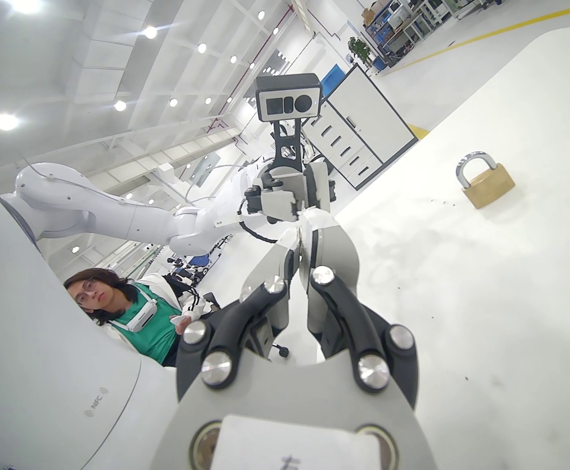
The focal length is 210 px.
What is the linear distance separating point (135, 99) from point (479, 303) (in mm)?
4736

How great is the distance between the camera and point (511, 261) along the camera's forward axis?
188 mm

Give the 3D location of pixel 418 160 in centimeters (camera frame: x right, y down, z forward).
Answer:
(26.1, -12.4, 41.8)

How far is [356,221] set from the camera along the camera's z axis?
1.502 ft

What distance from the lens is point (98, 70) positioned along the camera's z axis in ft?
8.501

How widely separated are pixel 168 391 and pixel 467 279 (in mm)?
480

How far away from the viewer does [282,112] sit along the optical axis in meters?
0.236

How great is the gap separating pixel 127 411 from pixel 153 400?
4.5 cm

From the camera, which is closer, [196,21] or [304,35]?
[196,21]

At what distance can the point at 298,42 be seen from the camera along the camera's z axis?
5.021m

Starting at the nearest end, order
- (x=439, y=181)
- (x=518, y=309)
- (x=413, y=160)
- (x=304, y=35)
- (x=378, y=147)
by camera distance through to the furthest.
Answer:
1. (x=518, y=309)
2. (x=439, y=181)
3. (x=413, y=160)
4. (x=378, y=147)
5. (x=304, y=35)

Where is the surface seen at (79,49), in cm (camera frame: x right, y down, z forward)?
(-247.1, -206.5, 220.9)

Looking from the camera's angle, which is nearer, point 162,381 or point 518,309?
point 518,309

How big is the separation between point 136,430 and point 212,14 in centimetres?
508.2

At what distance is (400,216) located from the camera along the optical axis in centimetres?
35.5

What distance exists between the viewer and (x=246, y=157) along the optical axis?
18.720 feet

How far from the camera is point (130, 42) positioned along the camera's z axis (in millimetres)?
2655
